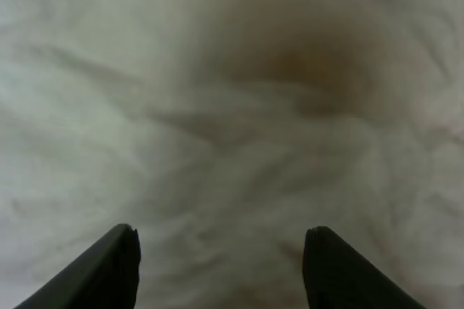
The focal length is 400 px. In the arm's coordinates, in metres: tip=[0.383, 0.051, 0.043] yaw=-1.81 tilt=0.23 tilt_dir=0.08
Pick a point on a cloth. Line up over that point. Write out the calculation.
Cloth: at (230, 65)
Going straight down, the gripper lands at: (230, 168)
Gap right in the picture: about 0.000 m
Gap up in the picture: about 0.038 m
Picture right, in the arm's axes = (cos(yaw), sin(yaw)) = (cos(-1.81), sin(-1.81)) = (-0.237, -0.972)
Picture up, in the arm's axes = (-sin(yaw), cos(yaw)) = (0.972, -0.237)
Move = gap right * picture right + gap up * picture up = 0.000 * (-0.237, -0.972) + 0.038 * (0.972, -0.237) = (0.037, -0.009) m
Goal = tip + move = (0.383, 0.051) + (0.037, -0.009) = (0.420, 0.042) m
Distance to move = sqrt(0.037^2 + (-0.009)^2) = 0.038 m
Lined up to begin with (within 0.02 m)? 0.038 >= 0.02, so no
